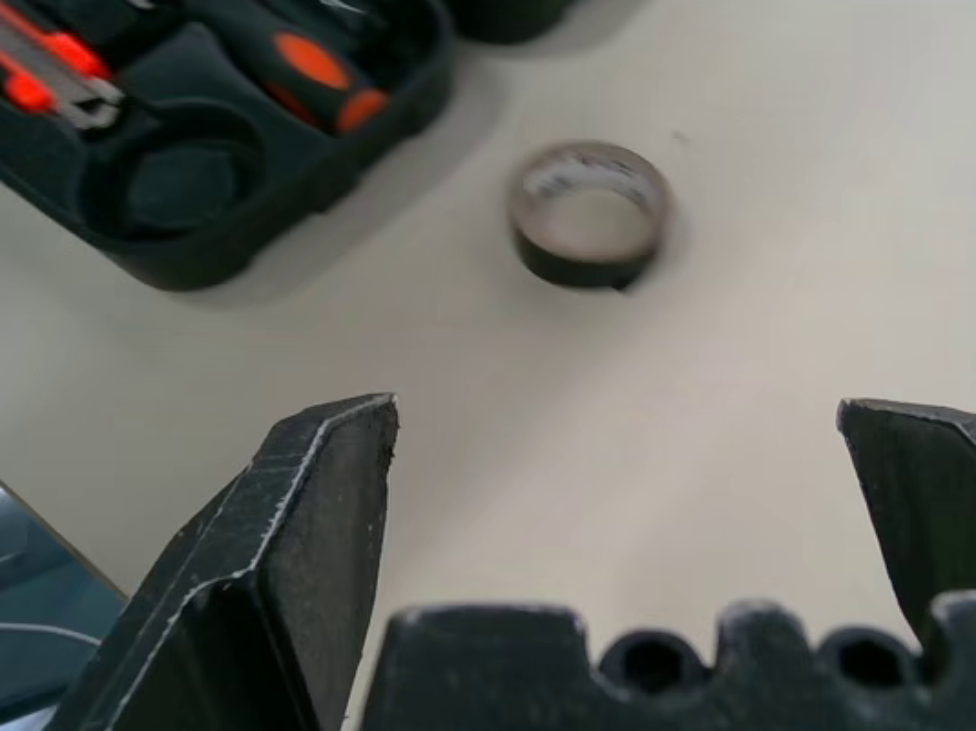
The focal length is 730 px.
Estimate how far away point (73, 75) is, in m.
0.245
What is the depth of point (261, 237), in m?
0.234
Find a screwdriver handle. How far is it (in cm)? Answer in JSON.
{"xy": [309, 77], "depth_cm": 24.3}
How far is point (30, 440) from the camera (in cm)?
21.7
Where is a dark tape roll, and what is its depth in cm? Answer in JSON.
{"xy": [588, 164], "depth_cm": 25.3}
